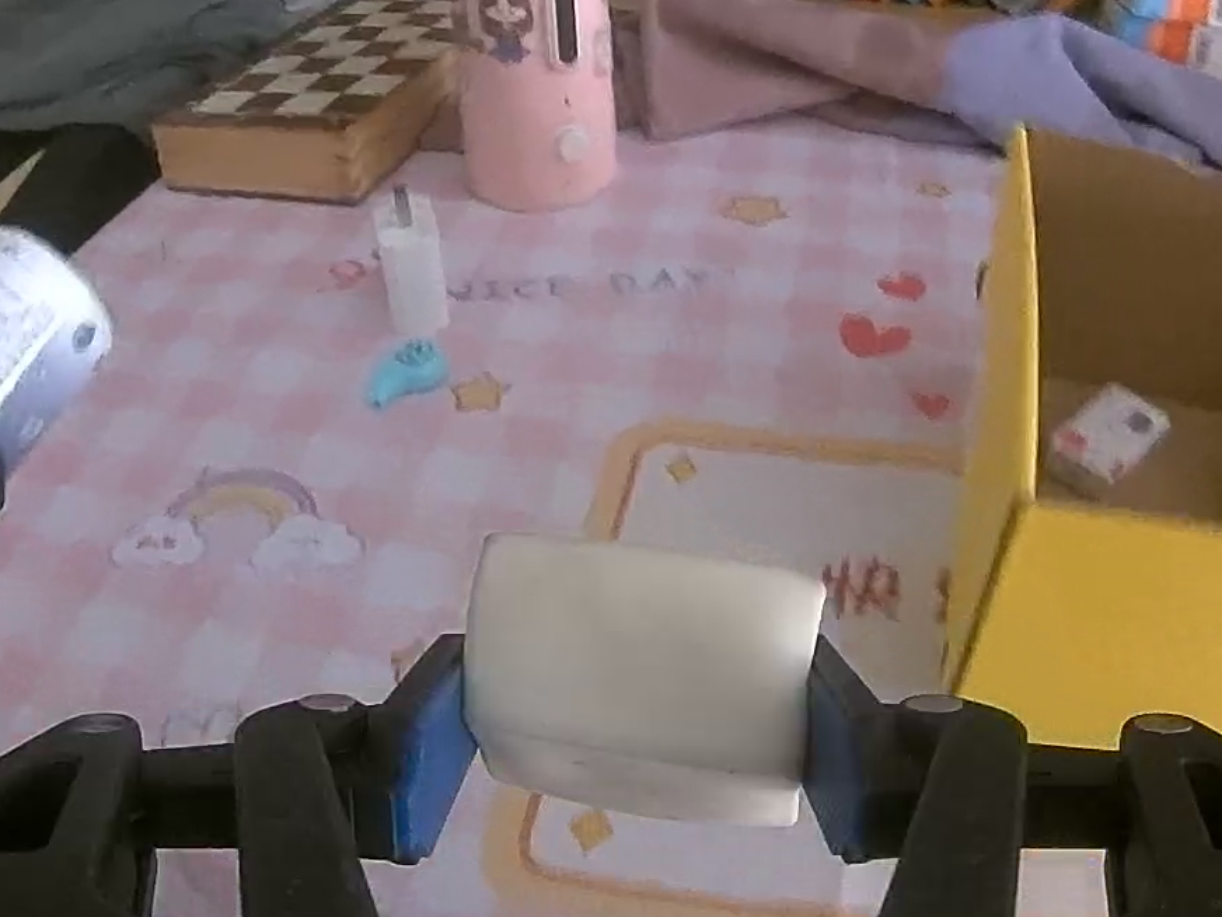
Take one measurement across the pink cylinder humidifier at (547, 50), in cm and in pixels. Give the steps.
Physical size ≈ 7.8 cm
Edge pixels: (460, 57), (609, 46)
Size in pixels = sqrt((609 - 460)^2 + (57 - 46)^2) = 149 px
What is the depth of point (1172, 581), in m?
0.221
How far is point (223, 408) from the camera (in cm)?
44.4
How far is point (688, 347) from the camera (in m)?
0.468
